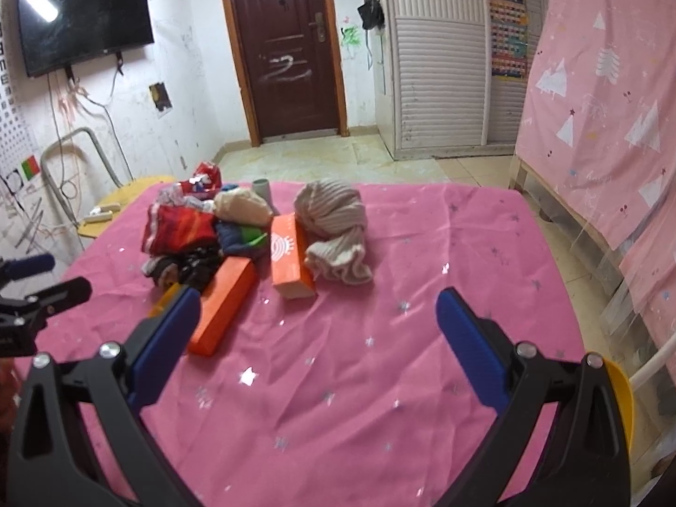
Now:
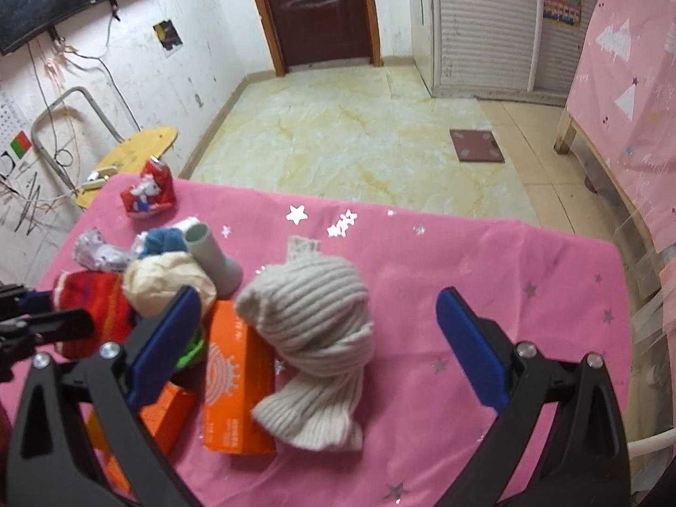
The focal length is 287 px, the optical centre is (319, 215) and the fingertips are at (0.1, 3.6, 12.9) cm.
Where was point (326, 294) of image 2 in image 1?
[339, 188]
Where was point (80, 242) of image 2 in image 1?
[169, 189]
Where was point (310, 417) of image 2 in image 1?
[340, 253]
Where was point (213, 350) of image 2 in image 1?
[274, 236]
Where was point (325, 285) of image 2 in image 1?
[338, 185]
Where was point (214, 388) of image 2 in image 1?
[277, 252]
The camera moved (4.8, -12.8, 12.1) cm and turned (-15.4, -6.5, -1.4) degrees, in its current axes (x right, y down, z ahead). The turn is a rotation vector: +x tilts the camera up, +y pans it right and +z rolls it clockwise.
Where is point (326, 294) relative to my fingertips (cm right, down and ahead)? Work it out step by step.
Same point in image 1: (339, 188)
Lens distortion: small
Corrected for the turn = (339, 188) rotated by (15.4, 6.5, 1.4) degrees = (376, 106)
Parallax in y = 106 - 294 = -188 px
Pixels from centre = 106 - 215 = -109 px
Depth = (focal length * move down - pixels from centre * move ahead) / parallax = (287 * (-12.8) - (-109) * 12.1) / (-188) = (-3673.6 - (-1318.9)) / (-188) = -2354.7 / (-188) = 12.5 cm
Right of the camera = (x - centre x) * depth / focal length = (326 - 319) * 12.5 / 287 = 0.3 cm
Down from the camera = (y - centre y) * depth / focal length = (294 - 215) * 12.5 / 287 = 3.4 cm
From the fingertips = (right, down, depth) - fingertips = (0.3, 3.4, 12.5) - (0.1, 3.6, 12.9) = (0.2, -0.2, -0.4) cm
Would closing now pinch that exact spot? yes
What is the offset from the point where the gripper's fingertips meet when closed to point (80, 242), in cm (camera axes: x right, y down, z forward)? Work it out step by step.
Same point in image 1: (169, 189)
Lens distortion: too large to triangulate
Estimated depth ~ 15.6 cm
Right of the camera ~ -17.6 cm
Down from the camera ~ 2.0 cm
From the fingertips = (right, down, depth) - fingertips = (-17.6, 2.0, 15.6) - (0.1, 3.6, 12.9) = (-17.7, -1.6, 2.7) cm
Would closing now pinch that exact spot? no
